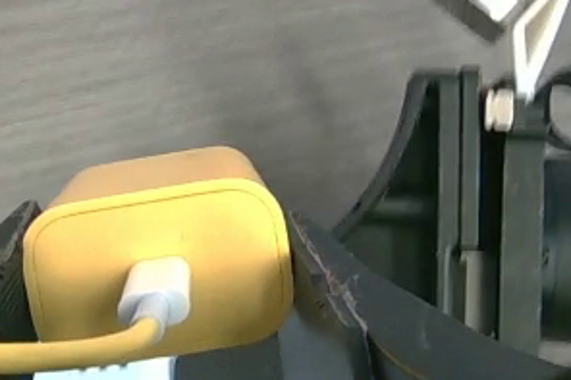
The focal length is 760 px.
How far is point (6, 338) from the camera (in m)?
0.110
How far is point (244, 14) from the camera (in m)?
0.345
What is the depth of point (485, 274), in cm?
20.0
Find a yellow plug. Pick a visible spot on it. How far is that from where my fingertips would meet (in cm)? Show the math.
Where the fingertips would meet: pixel (168, 230), depth ≈ 14.9 cm
Yellow plug: pixel (197, 205), depth ≈ 12.0 cm
Forward = object depth − fingertip depth = 12.0 − 14.9 = -2.9 cm
Right of the fingertips ≈ 0.5 cm
Down from the fingertips ≈ -0.7 cm
Straight-line distance = √(forward² + right² + down²) = √((-2.9)² + 0.5² + (-0.7)²) = 3.0 cm
